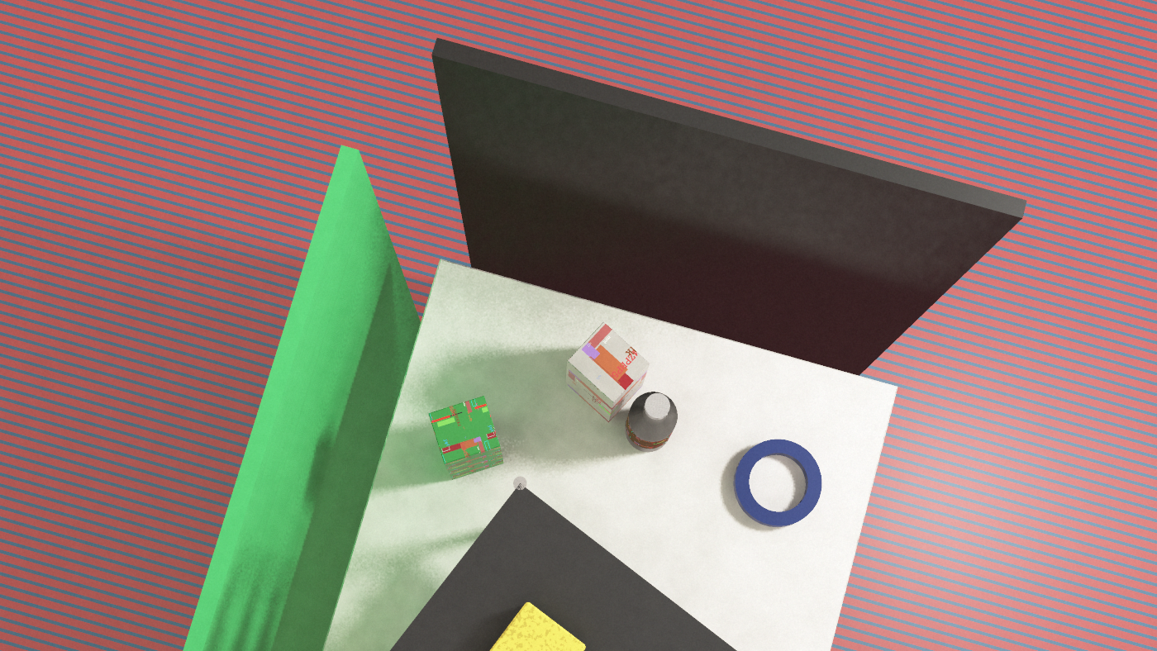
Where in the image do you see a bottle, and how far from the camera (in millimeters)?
(650, 421), 2399 millimeters

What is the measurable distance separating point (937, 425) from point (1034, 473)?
0.609 ft

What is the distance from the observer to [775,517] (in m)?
2.547

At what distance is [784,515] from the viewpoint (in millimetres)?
2548

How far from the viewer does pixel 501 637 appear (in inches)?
77.29

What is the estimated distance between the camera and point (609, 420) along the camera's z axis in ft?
8.468

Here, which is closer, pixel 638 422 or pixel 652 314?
pixel 638 422

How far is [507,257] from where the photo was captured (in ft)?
9.967

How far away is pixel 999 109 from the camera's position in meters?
3.552

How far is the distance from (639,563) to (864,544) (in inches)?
37.50

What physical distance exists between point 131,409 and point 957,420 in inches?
56.38

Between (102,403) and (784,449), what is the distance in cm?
139.7

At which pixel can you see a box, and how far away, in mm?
(466, 438), 2383 mm

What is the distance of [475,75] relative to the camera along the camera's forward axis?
2.133 meters

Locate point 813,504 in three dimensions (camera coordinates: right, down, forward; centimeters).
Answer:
(30.2, 23.0, 255.1)

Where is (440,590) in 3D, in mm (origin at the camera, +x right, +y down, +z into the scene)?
(-139, 266, 1994)

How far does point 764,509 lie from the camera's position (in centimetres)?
254.9

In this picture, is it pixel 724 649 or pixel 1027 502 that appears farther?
pixel 1027 502

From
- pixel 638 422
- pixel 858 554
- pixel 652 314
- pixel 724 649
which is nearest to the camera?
pixel 724 649
